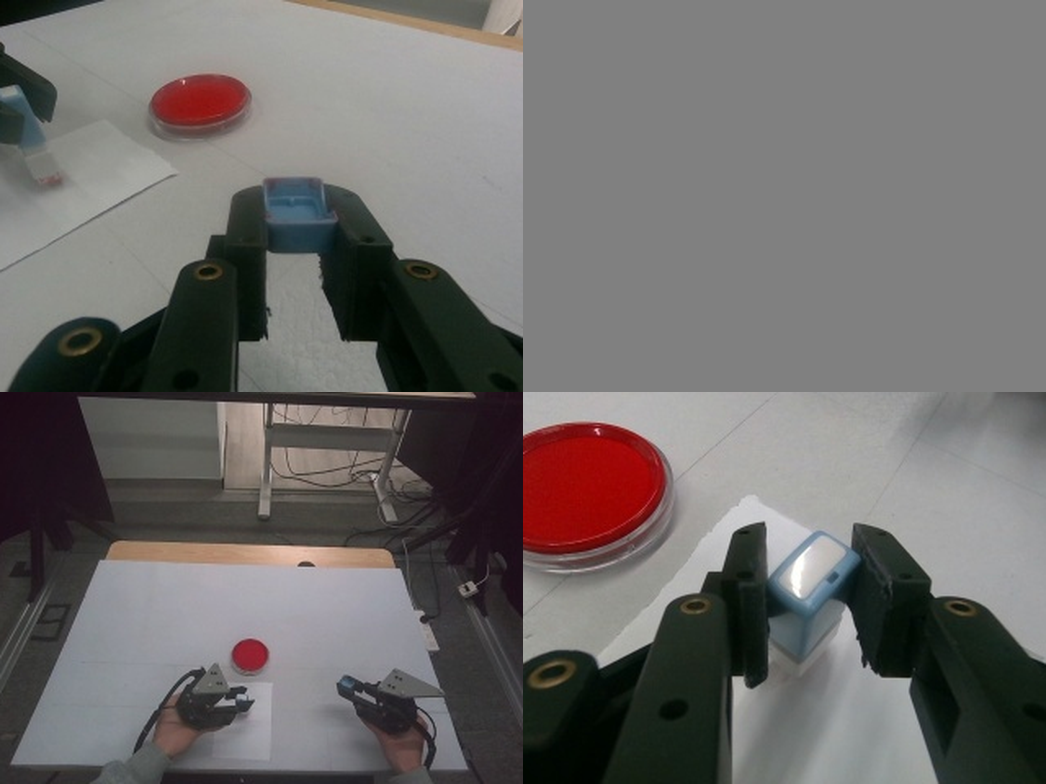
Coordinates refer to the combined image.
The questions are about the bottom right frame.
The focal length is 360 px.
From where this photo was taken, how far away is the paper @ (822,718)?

0.127 meters

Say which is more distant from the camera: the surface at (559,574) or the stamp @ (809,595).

The surface at (559,574)

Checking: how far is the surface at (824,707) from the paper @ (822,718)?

0.004 meters

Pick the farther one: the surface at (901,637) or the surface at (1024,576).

The surface at (1024,576)

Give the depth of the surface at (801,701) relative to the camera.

0.129 meters

